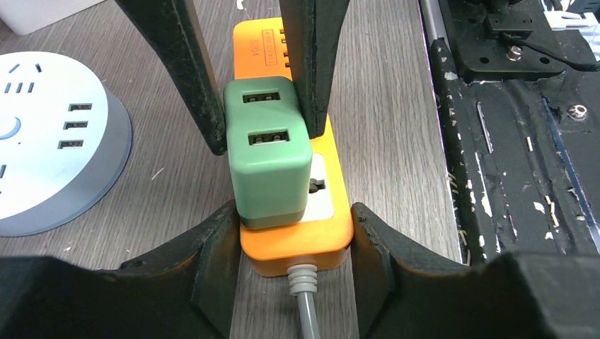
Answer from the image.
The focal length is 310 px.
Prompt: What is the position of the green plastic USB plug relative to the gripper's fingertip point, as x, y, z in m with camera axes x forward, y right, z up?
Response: (-0.058, -0.006, 0.024)

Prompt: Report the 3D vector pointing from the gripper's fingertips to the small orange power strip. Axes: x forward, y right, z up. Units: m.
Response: (-0.026, -0.005, -0.013)

